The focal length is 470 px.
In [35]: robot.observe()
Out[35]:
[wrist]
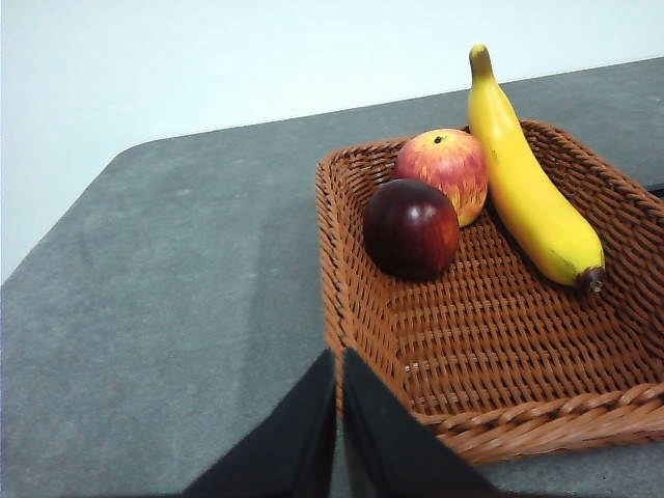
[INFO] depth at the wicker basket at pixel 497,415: 7.2 in.
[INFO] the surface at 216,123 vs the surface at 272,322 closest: The surface at 272,322.
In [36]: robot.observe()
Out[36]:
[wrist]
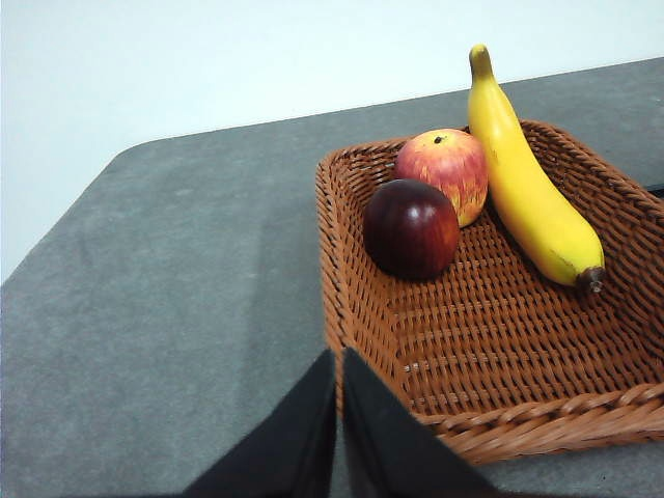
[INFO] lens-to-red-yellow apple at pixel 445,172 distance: 12.9 in.
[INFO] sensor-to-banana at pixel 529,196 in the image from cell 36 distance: 12.5 in.
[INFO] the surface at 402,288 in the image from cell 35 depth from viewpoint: 12.5 in.
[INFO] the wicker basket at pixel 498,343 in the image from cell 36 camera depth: 10.6 in.
